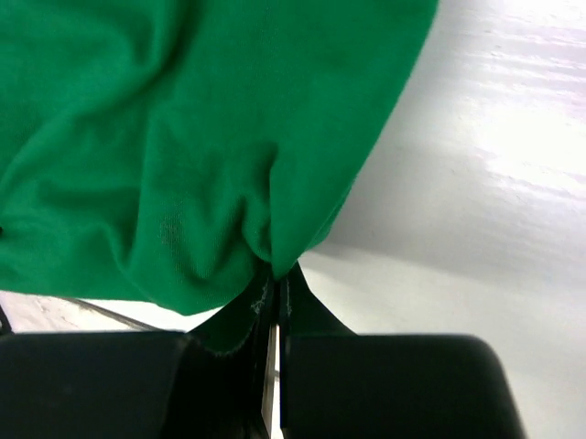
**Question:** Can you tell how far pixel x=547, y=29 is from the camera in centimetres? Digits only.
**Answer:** 10.5

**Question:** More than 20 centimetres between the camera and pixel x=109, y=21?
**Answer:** nope

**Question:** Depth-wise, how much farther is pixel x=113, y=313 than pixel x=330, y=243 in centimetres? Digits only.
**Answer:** 8.8

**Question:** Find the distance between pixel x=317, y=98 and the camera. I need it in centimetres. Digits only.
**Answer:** 11.8

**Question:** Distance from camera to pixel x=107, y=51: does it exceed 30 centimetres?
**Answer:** nope

